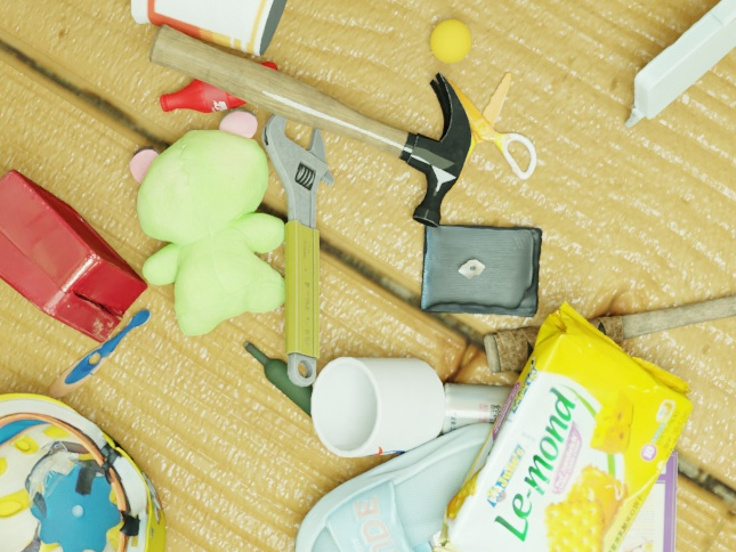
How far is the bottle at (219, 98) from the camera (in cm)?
102.9
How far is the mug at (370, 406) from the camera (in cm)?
99.1
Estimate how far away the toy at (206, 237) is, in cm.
100.4
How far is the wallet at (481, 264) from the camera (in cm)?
102.0
